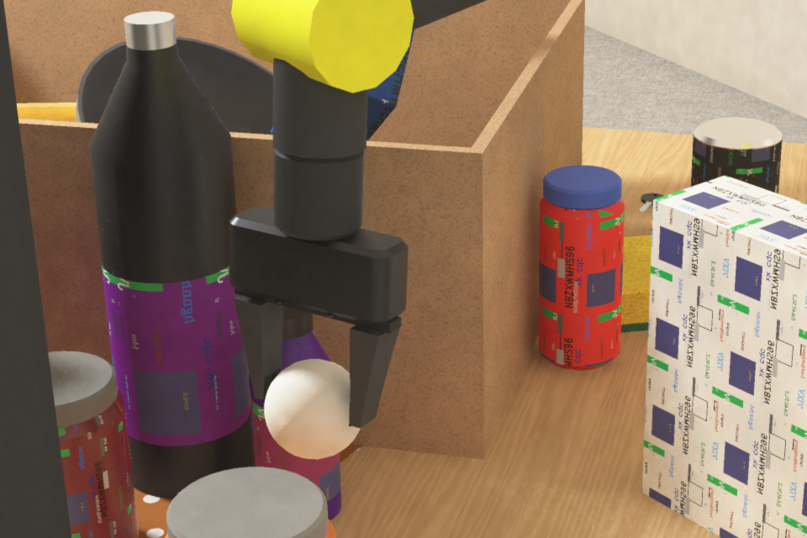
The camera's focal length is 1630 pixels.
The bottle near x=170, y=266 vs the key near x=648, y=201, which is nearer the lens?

bottle

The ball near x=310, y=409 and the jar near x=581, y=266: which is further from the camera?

jar

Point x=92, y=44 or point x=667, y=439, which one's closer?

point x=667, y=439

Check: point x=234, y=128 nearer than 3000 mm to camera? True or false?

true

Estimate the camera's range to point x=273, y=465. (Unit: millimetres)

1015

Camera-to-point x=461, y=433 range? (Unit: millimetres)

1101

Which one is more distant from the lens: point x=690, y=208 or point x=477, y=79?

point x=477, y=79

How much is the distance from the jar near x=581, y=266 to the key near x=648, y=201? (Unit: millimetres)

363

